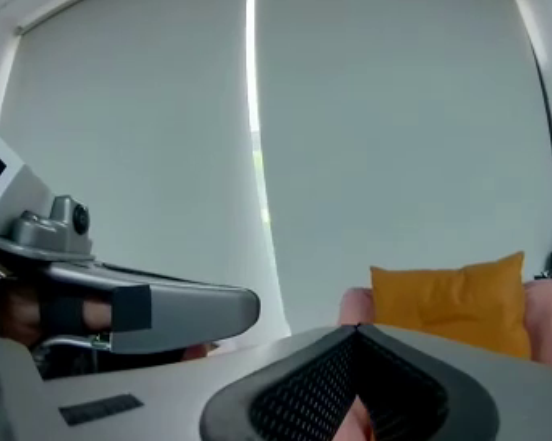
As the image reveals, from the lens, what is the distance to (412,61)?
0.872m

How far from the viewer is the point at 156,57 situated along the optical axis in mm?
1041

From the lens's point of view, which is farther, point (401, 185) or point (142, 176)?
point (142, 176)

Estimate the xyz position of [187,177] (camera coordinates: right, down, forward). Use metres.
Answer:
(-0.384, -0.176, 1.079)

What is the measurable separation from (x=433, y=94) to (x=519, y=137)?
61.5cm

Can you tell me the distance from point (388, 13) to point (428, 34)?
236 mm

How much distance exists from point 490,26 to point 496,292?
5.188ft

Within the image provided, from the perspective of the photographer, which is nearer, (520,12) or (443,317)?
(443,317)

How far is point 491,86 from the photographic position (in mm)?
828

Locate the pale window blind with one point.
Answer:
(383, 113)

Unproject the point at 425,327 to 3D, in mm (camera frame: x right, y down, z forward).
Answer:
(298, 238, 425)

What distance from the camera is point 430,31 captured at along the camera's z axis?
2.766 feet

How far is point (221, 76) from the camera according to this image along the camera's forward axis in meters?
1.022

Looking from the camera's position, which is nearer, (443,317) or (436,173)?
(443,317)

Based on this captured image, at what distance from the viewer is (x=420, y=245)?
945 millimetres

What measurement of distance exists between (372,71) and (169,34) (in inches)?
38.92

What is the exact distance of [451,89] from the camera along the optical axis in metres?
0.862

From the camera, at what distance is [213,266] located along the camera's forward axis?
1.111 metres
